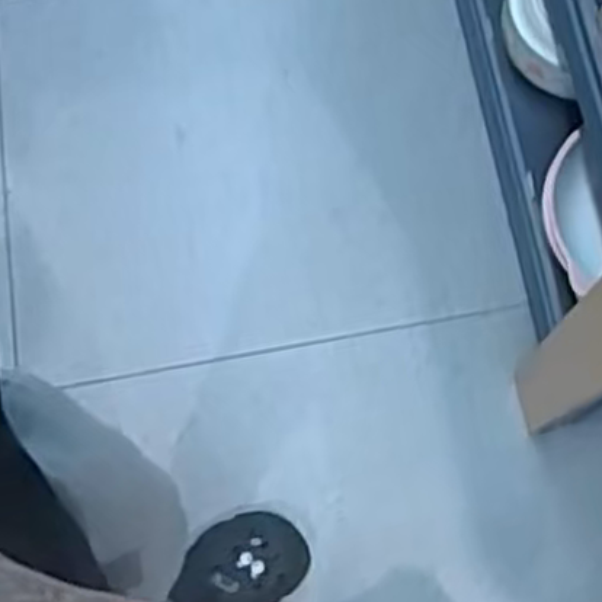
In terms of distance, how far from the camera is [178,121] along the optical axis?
5.117 feet

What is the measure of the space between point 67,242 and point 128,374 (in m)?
0.23

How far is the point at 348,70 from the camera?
1.53 metres

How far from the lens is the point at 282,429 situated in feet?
4.71

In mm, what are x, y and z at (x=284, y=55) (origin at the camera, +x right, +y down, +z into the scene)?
(-26, -378, 1564)

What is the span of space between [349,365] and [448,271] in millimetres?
194

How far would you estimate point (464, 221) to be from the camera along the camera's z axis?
1.47 metres

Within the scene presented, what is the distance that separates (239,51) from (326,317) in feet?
1.48

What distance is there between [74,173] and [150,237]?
153 millimetres

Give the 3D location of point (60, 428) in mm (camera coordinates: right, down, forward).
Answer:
(-128, 67, 573)

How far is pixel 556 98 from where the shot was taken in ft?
4.24

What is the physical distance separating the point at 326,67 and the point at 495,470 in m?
0.64

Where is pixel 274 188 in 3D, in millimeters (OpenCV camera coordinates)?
(-40, -168, 1525)

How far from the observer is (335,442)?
143.6cm

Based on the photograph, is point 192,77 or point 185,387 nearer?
point 185,387

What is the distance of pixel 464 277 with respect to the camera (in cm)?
143.9

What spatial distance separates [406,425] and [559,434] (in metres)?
0.21

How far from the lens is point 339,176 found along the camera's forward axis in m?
1.52

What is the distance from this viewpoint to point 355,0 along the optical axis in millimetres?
1557
